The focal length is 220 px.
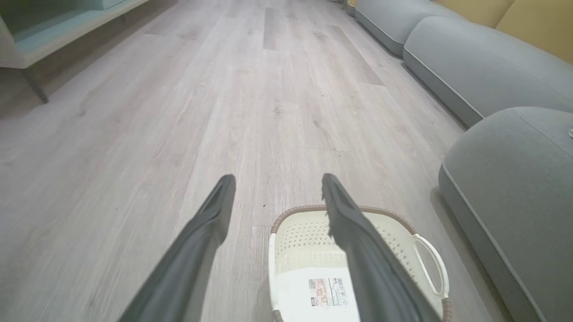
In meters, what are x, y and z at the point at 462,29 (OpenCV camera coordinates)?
(1.008, -0.697, 1.165)

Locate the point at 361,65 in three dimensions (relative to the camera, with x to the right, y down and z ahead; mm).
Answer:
(543, -618, 1516)

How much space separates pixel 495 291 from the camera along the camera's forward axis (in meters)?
0.52

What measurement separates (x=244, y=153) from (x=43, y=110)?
30.24 inches

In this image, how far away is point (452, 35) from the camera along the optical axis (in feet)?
3.91

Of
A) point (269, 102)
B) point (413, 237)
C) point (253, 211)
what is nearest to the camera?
point (413, 237)

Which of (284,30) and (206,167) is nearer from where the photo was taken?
(206,167)

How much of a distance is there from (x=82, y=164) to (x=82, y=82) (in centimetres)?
52.6

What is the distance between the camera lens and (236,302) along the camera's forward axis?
43.9 centimetres

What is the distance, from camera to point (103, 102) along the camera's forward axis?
0.83 m

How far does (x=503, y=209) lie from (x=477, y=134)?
0.669ft

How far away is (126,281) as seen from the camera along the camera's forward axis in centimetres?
43.8

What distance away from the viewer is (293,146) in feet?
2.65

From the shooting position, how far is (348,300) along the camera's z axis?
45.8 centimetres

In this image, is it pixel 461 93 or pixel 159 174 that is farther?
pixel 461 93

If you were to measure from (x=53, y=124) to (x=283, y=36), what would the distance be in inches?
60.37

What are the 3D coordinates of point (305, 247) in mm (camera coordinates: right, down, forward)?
(52, 222, 510)

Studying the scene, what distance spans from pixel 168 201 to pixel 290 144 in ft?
1.45

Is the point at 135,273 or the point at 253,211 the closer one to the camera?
the point at 135,273

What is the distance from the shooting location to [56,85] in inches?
34.42

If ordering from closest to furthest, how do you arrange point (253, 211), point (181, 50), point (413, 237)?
point (413, 237) → point (253, 211) → point (181, 50)

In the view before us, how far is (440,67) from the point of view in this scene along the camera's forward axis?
1.24 m

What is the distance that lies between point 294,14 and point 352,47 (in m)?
0.92
